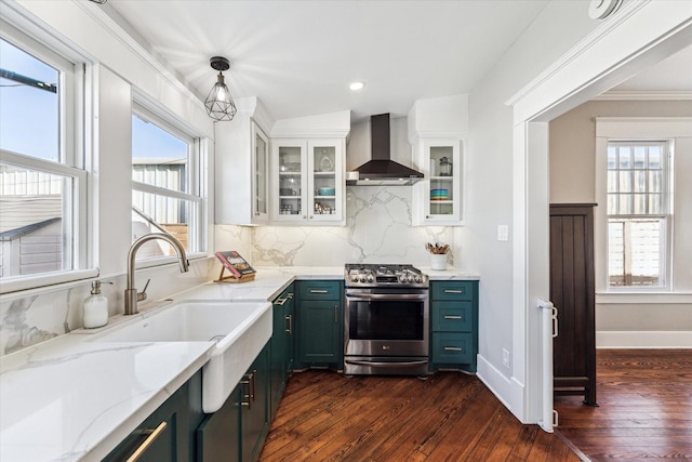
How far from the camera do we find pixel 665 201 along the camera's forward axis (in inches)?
128

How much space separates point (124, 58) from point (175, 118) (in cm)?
52

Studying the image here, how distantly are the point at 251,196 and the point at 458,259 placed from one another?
224cm

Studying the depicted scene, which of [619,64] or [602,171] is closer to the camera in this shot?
[619,64]

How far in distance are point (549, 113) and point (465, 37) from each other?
746 millimetres

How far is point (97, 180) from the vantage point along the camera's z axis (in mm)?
1346

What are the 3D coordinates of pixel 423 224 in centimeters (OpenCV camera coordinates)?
(81, -7, 313)

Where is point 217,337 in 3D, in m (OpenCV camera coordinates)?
(-0.72, 0.59, 1.68)

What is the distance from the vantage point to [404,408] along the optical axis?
7.30 ft

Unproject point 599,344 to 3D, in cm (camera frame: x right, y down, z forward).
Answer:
(274, 123, 324)

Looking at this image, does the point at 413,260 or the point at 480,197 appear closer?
the point at 480,197

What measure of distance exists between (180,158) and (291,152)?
1.16 meters

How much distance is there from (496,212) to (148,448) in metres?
2.47

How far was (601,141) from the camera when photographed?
3.19 meters

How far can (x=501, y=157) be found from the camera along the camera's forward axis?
233cm

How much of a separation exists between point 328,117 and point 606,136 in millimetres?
2941

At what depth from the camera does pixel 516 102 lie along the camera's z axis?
211cm

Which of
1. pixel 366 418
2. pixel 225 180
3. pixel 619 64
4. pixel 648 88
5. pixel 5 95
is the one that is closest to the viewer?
pixel 5 95

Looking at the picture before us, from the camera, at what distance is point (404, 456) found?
1.75 metres

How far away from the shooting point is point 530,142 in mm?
2010

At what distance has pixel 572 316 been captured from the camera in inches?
87.3

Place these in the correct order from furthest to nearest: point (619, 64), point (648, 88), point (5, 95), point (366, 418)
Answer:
point (648, 88) > point (366, 418) > point (619, 64) > point (5, 95)

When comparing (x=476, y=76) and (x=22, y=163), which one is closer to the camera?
(x=22, y=163)
